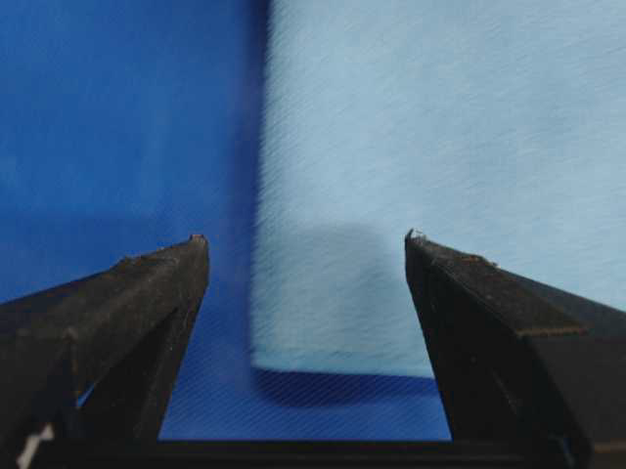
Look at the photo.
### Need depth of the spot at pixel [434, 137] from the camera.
about 0.186m

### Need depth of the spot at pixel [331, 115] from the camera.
about 0.188m

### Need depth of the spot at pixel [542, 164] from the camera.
about 0.183m

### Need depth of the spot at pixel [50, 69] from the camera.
about 0.211m

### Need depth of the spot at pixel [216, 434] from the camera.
about 0.190m

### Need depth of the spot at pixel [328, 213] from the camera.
about 0.184m

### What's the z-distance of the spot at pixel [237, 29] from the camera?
about 0.211m

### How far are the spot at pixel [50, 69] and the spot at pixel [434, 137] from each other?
about 0.130m

